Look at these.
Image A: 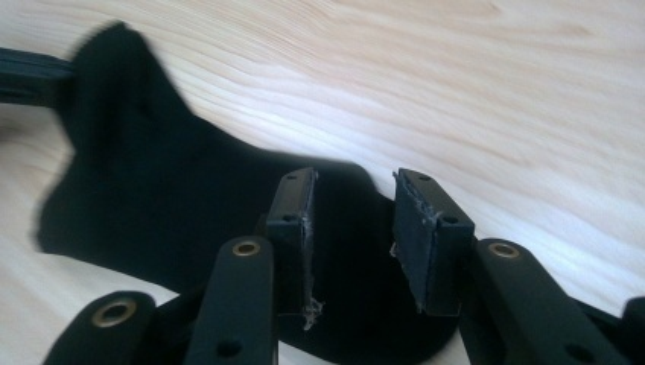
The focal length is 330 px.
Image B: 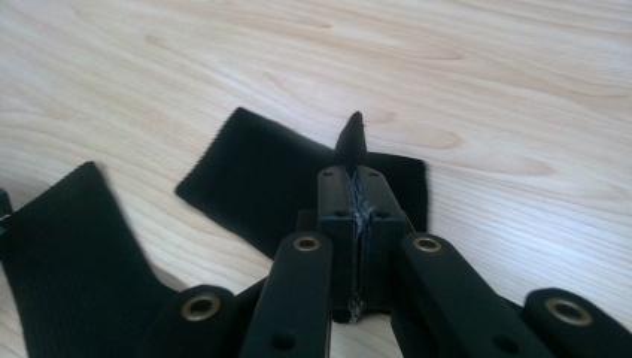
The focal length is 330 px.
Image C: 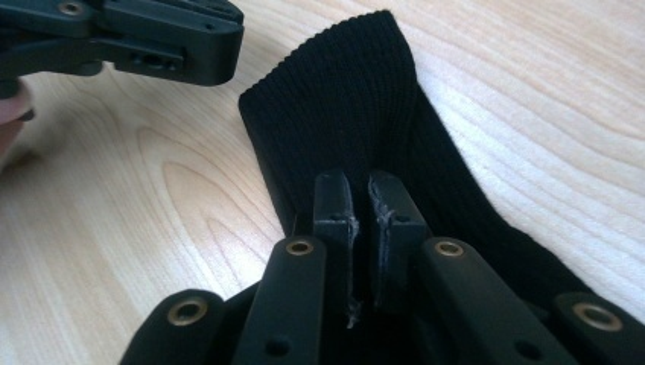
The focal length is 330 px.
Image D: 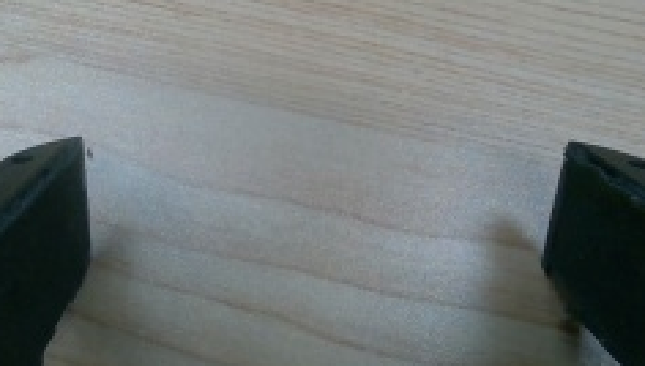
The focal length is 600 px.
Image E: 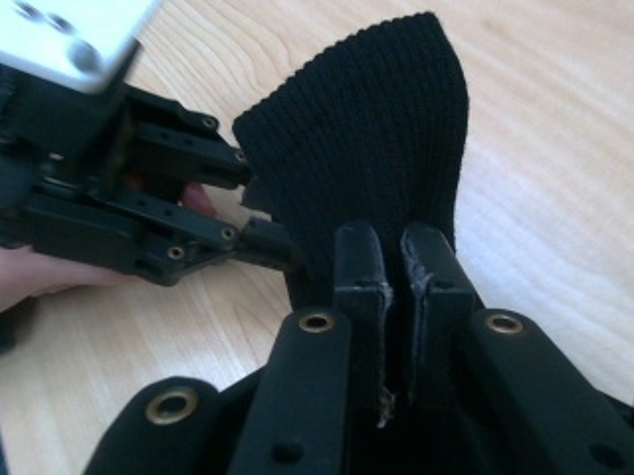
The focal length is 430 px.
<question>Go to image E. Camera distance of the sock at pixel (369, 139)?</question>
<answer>Approximately 102 mm</answer>
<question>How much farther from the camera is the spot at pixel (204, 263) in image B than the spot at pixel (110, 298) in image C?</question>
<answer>44 mm</answer>
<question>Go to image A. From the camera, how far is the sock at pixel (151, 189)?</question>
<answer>Approximately 180 mm</answer>
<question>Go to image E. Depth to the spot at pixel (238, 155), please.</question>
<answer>Approximately 205 mm</answer>
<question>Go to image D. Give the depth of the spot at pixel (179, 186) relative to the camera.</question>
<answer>Approximately 107 mm</answer>
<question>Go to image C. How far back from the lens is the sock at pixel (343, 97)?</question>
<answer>Approximately 114 mm</answer>
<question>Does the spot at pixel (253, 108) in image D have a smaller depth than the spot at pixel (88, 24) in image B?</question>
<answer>Yes</answer>
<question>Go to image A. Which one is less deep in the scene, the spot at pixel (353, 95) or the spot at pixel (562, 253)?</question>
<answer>The spot at pixel (562, 253)</answer>
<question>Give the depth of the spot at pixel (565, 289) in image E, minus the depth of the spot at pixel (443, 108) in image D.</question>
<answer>59 mm</answer>
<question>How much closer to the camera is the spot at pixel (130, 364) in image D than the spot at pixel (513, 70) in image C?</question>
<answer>38 mm</answer>
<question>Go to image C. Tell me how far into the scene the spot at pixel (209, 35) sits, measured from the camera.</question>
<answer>Approximately 104 mm</answer>
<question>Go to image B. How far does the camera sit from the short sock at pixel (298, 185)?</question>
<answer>Approximately 191 mm</answer>
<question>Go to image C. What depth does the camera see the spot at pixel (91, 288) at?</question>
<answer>Approximately 143 mm</answer>
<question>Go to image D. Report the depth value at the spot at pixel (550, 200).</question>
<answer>Approximately 114 mm</answer>
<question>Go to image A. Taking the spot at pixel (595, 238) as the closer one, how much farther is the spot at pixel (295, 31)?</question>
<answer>Approximately 71 mm</answer>
